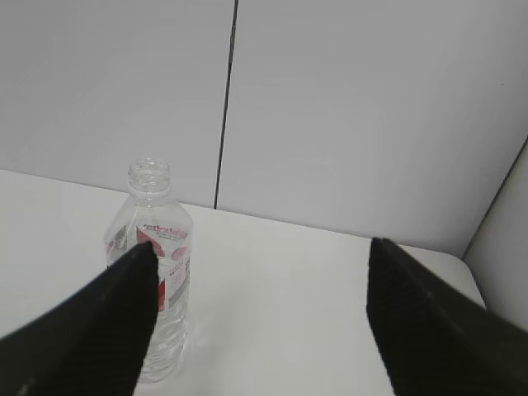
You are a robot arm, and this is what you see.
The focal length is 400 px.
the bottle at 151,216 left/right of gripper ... Left.
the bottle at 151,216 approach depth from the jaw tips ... 165 mm.
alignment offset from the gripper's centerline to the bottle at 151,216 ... Left: 79 mm; down: 73 mm.
